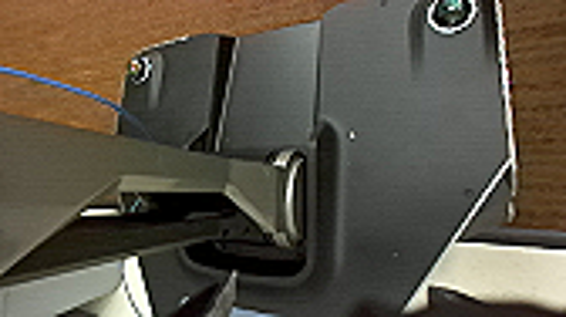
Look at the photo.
Of the dark plate at pixel [395, 153] and the spot at pixel [69, 237], the one sitting further away is the dark plate at pixel [395, 153].
Of the two, the spot at pixel [227, 254] and the spot at pixel [153, 136], the farther is the spot at pixel [153, 136].
Of the spot at pixel [331, 281] and the spot at pixel [213, 247], nearest the camera position is the spot at pixel [331, 281].
The 3D distance between the spot at pixel [446, 45] and the dark plate at pixel [395, 153] comes to 154 millimeters.
The distance from the camera to the spot at pixel [298, 163] is 362 millimeters.
The spot at pixel [446, 45] appears at a camera distance of 390 millimeters.
